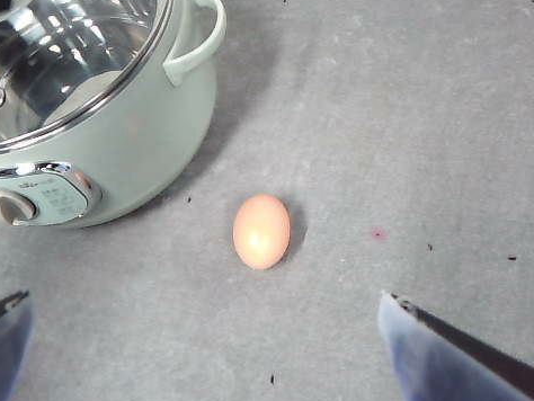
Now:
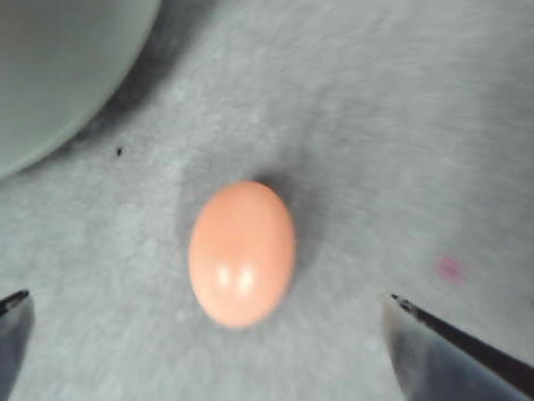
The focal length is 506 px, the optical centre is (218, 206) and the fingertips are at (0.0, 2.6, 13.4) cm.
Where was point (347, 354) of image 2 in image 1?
[327, 285]
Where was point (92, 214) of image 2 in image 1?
[176, 233]
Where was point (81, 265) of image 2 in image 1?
[170, 261]
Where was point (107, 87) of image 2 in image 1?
[184, 160]
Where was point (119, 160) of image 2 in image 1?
[190, 204]
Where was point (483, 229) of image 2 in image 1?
[393, 212]
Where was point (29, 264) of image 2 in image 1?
[139, 265]
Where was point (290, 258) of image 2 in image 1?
[288, 233]
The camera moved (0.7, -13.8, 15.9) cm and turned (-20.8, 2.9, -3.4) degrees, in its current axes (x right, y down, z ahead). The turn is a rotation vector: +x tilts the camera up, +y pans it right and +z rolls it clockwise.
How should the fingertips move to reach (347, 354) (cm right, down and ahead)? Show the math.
In image 1: (327, 285)
Lens distortion: small
Without the rotation = (327, 285) rotated by (20.8, -2.9, 3.4) degrees = (302, 105)
Parallax in y = 105 - 354 = -249 px
Pixels from centre = 105 - 206 = -101 px
Depth = (focal length × move down - pixels from centre × move ahead) / parallax = (506 × (-13.8) - (-101) × 15.9) / (-249) = (-6982.8 - (-1605.9)) / (-249) = -5376.9 / (-249) = 21.6 cm
Right of the camera = (x - centre x) × depth / focal length = (347 - 218) × 21.6 / 506 = 5.5 cm
Down from the camera = (y - centre y) × depth / focal length = (354 - 206) × 21.6 / 506 = 6.3 cm
From the fingertips = (right, down, depth) - fingertips = (5.5, 6.3, 21.6) - (0.0, 2.6, 13.4) = (5.5, 3.7, 8.2) cm
Is that point where the fingertips would close? no
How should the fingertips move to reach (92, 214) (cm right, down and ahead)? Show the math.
In image 1: (176, 233)
Lens distortion: small
Without the rotation = (176, 233) rotated by (20.8, -2.9, 3.4) degrees = (151, 40)
Parallax in y = 40 - 214 = -174 px
Pixels from centre = 40 - 206 = -166 px
Depth = (focal length × move down - pixels from centre × move ahead) / parallax = (506 × (-13.8) - (-166) × 15.9) / (-174) = (-6982.8 - (-2639.4)) / (-174) = -4343.4 / (-174) = 25.0 cm
Right of the camera = (x - centre x) × depth / focal length = (92 - 218) × 25.0 / 506 = -6.2 cm
Down from the camera = (y - centre y) × depth / focal length = (214 - 206) × 25.0 / 506 = 0.4 cm
From the fingertips = (right, down, depth) - fingertips = (-6.2, 0.4, 25.0) - (0.0, 2.6, 13.4) = (-6.2, -2.2, 11.6) cm
Is that point where the fingertips would close? no
